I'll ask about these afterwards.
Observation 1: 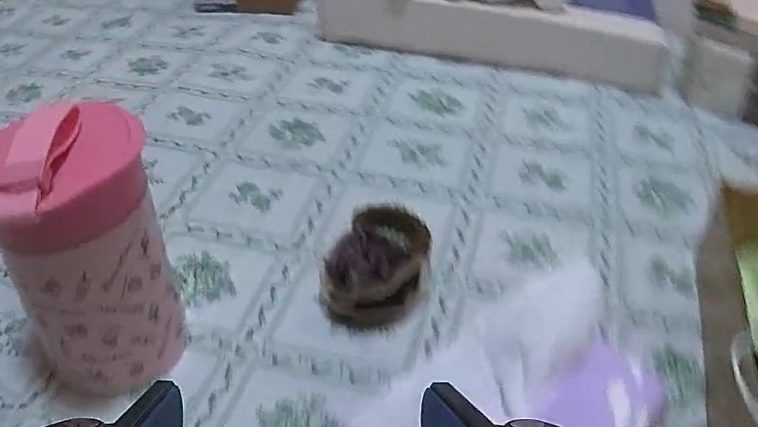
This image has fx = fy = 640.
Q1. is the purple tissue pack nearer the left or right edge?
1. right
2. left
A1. 1. right

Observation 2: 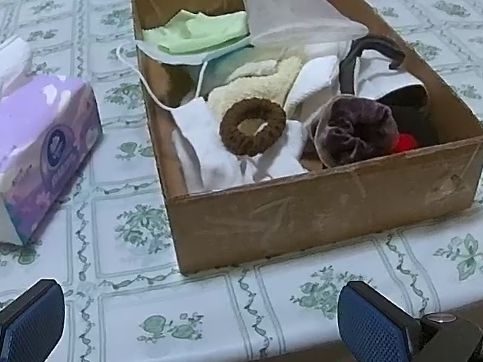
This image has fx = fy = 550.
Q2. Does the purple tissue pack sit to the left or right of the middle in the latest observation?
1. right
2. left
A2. 2. left

